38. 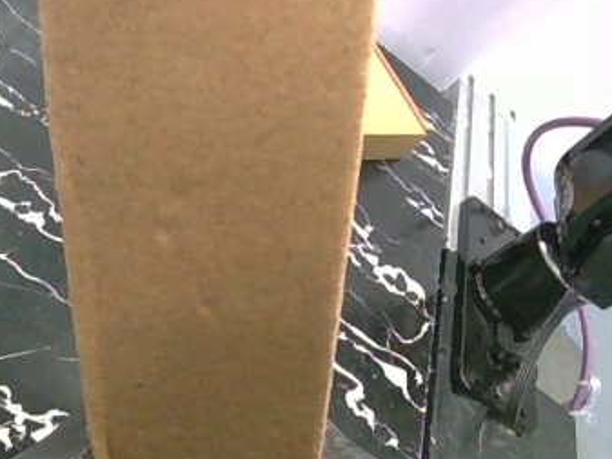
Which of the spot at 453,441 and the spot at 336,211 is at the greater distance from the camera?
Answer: the spot at 453,441
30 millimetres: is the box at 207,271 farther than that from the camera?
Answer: yes
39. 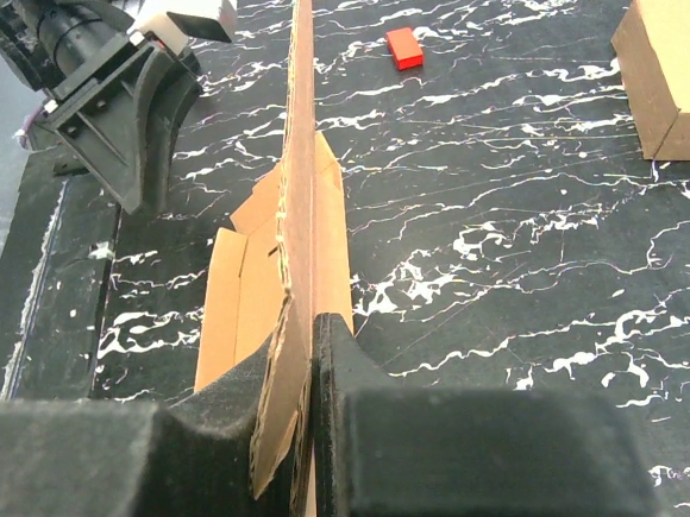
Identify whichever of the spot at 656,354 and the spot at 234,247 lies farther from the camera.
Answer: the spot at 234,247
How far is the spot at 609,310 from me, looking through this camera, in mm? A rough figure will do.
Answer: about 337 millimetres
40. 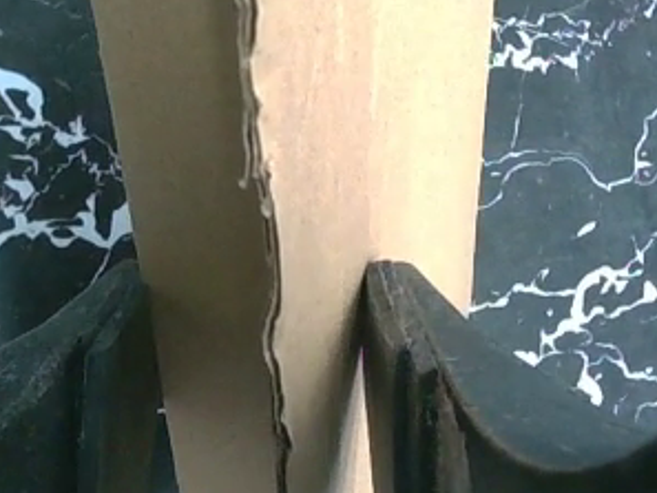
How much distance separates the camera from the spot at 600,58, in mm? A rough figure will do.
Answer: about 352 millimetres
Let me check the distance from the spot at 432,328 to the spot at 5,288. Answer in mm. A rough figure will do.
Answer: about 170 millimetres
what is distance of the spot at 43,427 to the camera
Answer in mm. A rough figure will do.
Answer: about 81 millimetres
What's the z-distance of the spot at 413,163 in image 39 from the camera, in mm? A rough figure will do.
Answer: about 449 millimetres
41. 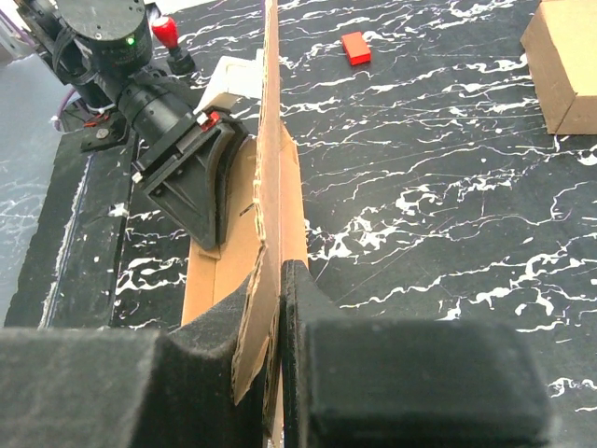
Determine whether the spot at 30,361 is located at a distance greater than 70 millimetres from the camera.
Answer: no
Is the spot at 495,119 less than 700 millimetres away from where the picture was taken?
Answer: yes
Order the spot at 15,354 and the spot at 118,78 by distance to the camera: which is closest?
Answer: the spot at 15,354
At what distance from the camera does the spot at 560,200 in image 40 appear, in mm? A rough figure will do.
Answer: about 336 millimetres
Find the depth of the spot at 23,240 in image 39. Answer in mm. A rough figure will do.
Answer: about 474 millimetres
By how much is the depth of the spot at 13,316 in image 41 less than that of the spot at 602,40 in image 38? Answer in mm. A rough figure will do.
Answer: 310 millimetres
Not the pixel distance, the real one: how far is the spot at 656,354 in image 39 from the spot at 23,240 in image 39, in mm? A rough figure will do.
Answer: about 572 millimetres
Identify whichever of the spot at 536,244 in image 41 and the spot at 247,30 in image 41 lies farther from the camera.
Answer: the spot at 247,30 in image 41
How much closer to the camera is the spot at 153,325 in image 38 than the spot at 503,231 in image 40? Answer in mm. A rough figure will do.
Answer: 239 millimetres
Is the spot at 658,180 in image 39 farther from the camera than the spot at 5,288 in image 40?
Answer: yes
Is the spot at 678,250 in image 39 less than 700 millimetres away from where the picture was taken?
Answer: yes
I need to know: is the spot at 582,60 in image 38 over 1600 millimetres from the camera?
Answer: no
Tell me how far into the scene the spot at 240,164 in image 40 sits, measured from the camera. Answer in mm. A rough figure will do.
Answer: about 109 millimetres
